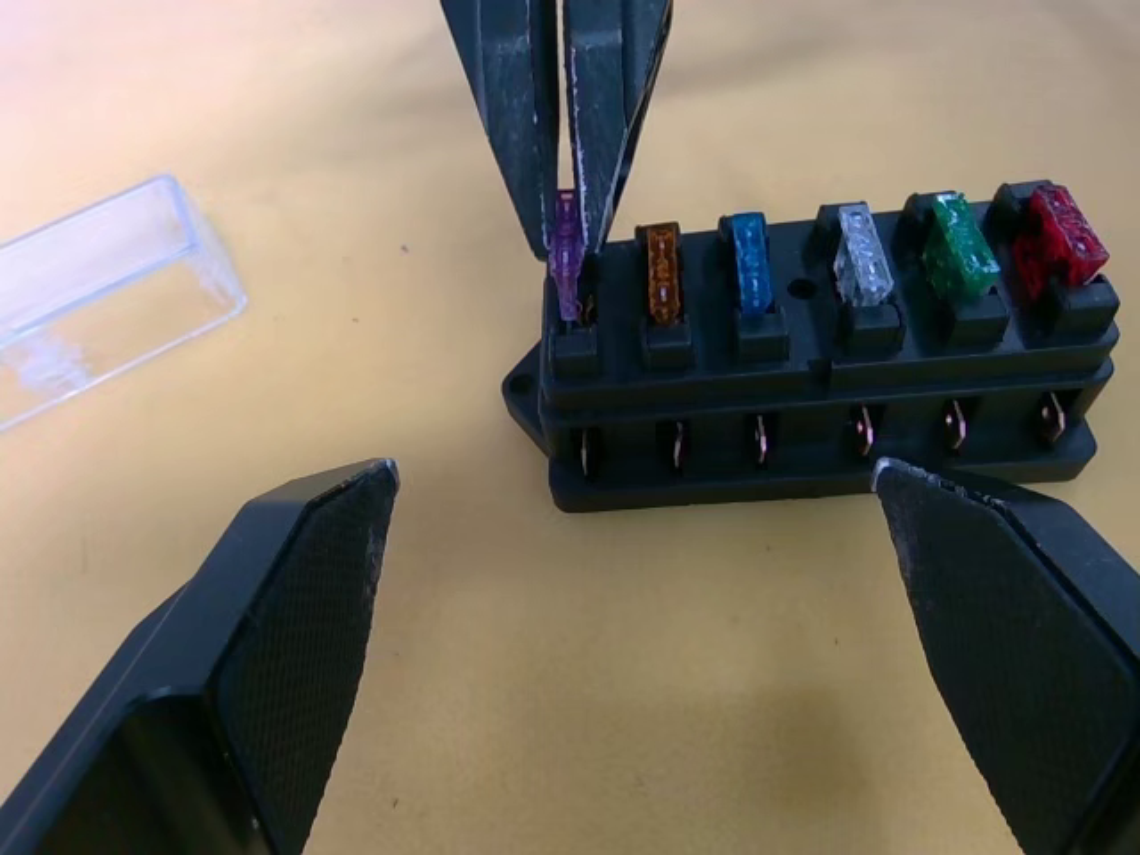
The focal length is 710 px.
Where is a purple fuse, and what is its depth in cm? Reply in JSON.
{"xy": [570, 252], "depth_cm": 10.7}
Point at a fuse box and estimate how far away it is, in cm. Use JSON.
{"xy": [827, 383], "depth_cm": 11.2}
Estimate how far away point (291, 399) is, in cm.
15.7
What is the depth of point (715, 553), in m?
0.12
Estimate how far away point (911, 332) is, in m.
0.11
